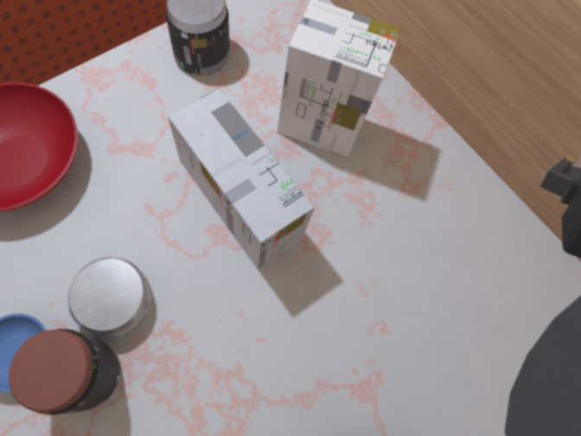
Which sits further from the lens, the can at pixel (109, 297) or the jar at pixel (63, 372)?
The can
What's the as-the-crow-flies distance from the box at pixel (333, 75) to the bowl at pixel (2, 348)?
458 millimetres
How far does pixel (396, 28) sit from the jar at pixel (63, 372)?
456 millimetres
The box at pixel (333, 75) — depth?
468 millimetres
Distance, pixel (38, 192) to the can at pixel (109, 297)?
171 millimetres
Where along the depth axis is the bowl at pixel (2, 348), counting from the camera?
467 millimetres
Next, the distance between pixel (9, 341) and pixel (335, 390).
360 millimetres
how far away is pixel (450, 317) from the camera in this shot
536 millimetres
